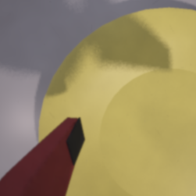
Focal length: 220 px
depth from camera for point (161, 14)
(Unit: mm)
148mm
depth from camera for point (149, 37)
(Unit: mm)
157mm
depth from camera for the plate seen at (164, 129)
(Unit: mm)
164mm
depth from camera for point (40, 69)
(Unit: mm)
189mm
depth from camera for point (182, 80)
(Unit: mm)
162mm
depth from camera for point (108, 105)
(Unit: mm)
172mm
